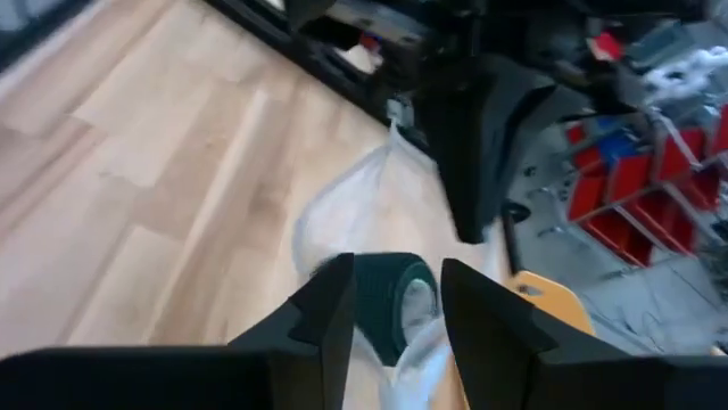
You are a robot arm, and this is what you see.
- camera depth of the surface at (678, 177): 2.456 meters
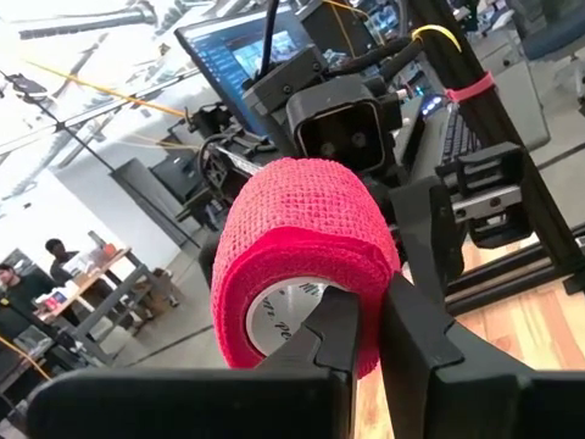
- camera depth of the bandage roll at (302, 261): 0.097 meters
